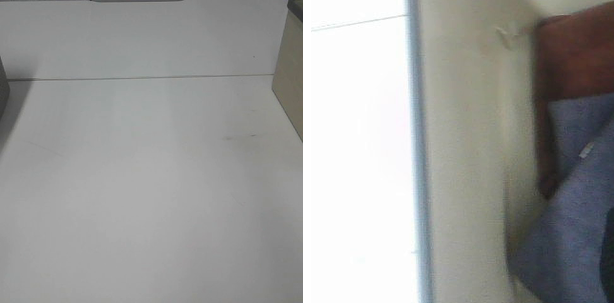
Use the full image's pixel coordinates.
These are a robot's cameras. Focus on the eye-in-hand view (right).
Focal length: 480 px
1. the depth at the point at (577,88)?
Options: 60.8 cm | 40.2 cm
40.2 cm
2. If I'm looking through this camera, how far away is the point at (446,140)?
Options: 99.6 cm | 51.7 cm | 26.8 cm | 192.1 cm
26.8 cm
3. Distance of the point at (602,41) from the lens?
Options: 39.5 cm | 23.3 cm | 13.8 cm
39.5 cm
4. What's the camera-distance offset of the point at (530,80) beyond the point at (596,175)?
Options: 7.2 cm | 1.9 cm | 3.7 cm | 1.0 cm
7.2 cm
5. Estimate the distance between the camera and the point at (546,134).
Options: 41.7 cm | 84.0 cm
41.7 cm
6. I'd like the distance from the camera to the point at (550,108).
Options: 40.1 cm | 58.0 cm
40.1 cm
